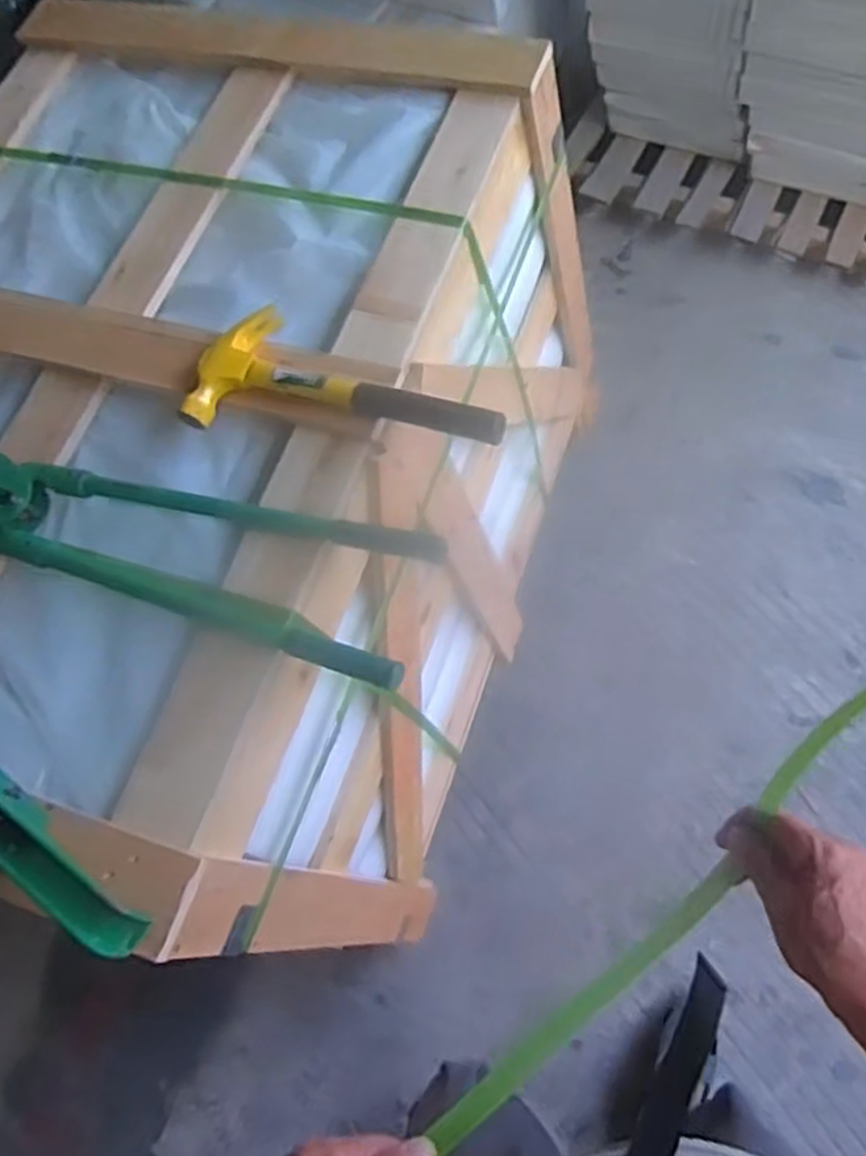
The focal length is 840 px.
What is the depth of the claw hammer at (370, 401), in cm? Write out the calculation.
Edge pixels: (181, 401), (506, 419)
Real size across the view: about 31.6 cm
Size in pixels = sqrt((506 - 181)^2 + (419 - 401)^2) = 325 px
Distance = focal length * real size / size in pixels = 840 * 31.6 / 325 = 81.7 cm
